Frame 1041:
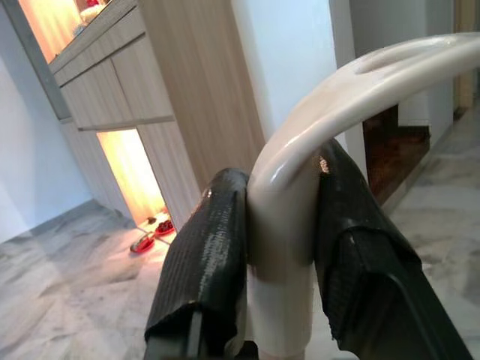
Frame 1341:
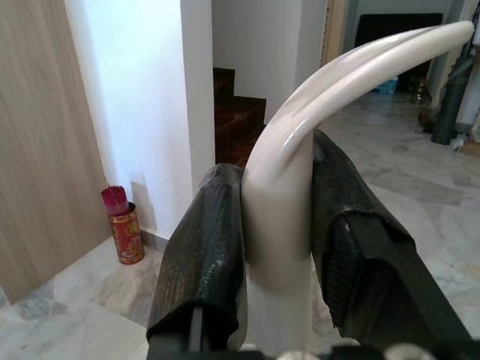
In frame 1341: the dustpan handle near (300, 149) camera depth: 7cm
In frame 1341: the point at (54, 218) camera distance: 105cm
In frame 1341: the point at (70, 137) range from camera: 104cm
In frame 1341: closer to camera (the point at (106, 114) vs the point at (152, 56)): The point at (152, 56)
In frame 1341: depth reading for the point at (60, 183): 104cm
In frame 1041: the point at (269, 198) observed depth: 7cm
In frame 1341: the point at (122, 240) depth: 110cm
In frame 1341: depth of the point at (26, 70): 88cm
